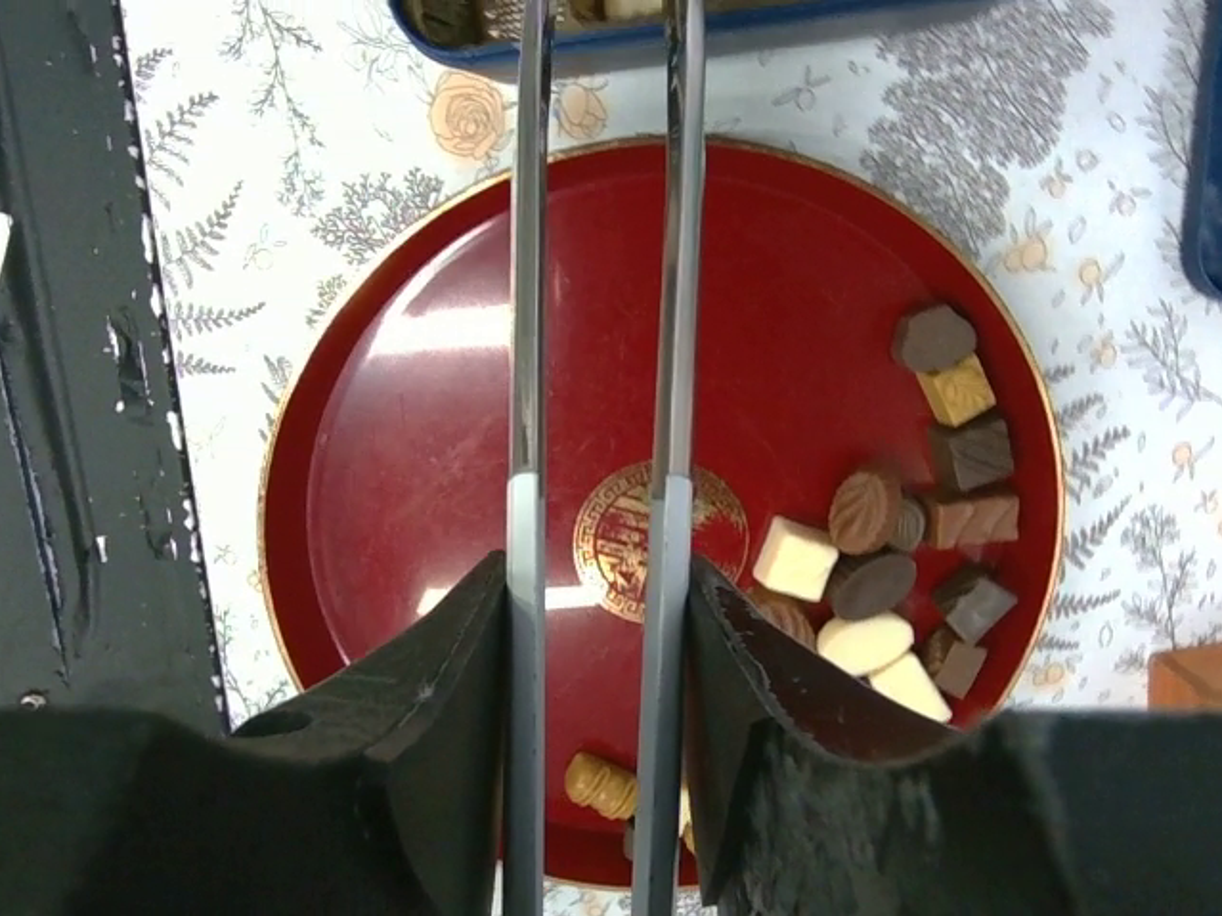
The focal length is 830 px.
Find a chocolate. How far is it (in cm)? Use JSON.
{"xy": [936, 339], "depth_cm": 29.8}
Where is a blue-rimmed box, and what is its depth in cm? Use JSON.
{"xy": [484, 56], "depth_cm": 23.7}
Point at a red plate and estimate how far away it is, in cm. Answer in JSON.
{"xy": [383, 482], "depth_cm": 32.2}
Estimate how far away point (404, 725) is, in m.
0.073
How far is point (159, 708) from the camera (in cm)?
34.7
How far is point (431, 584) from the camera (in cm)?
33.6
